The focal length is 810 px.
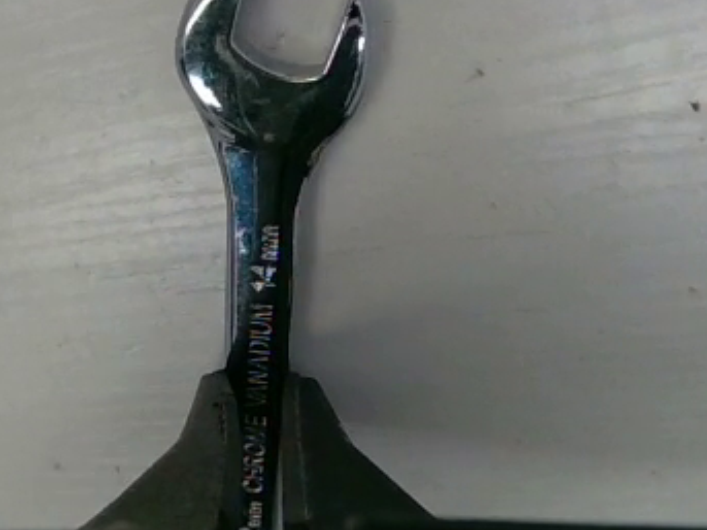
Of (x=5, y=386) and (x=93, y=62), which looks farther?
(x=5, y=386)

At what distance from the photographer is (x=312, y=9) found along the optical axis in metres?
0.121

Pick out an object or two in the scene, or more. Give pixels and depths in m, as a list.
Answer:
- table [631, 83]: 0.121 m

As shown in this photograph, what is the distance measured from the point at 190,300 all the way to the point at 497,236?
0.177ft

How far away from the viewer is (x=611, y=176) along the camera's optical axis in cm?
12.6

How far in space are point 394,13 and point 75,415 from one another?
0.097 m

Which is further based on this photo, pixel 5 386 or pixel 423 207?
pixel 5 386

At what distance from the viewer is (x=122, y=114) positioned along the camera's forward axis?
0.130m

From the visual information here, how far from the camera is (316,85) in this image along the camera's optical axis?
0.123 meters

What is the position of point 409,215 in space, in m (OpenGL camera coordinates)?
(0.009, 0.008, -0.132)

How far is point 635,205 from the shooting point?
128 mm

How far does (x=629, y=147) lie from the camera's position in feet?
0.408

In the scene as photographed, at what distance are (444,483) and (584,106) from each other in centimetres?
7.2

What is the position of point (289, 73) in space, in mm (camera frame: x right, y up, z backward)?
(-10, 29, -125)

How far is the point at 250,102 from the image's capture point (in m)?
0.124

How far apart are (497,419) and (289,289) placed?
44 millimetres

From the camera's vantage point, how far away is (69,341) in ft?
0.488
